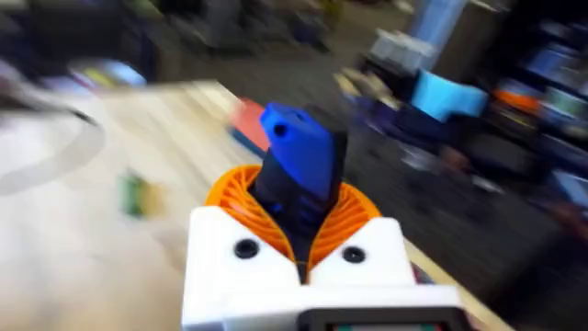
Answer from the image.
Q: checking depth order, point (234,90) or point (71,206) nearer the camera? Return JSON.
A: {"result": "point (71,206)"}
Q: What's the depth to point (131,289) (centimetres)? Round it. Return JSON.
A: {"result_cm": 45}
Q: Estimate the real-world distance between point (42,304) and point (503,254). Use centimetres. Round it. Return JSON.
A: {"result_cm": 247}
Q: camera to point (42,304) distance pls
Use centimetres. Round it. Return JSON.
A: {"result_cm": 41}
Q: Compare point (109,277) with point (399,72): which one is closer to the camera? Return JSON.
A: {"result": "point (109,277)"}
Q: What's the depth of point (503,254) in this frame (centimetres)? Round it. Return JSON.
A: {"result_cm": 219}
